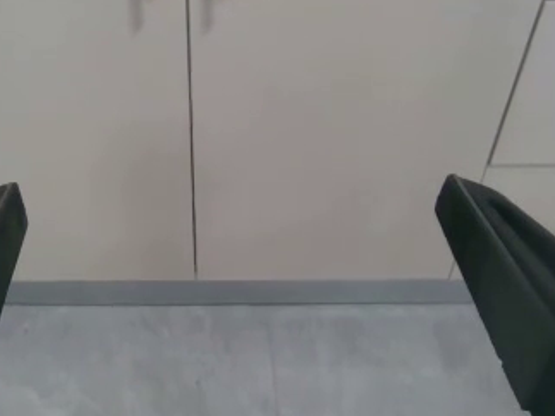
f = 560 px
dist the spot at <456, 35> to the spot at <389, 54> in mm? Leave out the unit. -> 78
For this image, determine the depth of the spot at <351, 52>. (Unit: mm) Leave out the unit. -> 698
Kindly provide the distance between the spot at <351, 52> and the spot at <270, 255>. (Unit: mm) Leave out the unit. -> 343
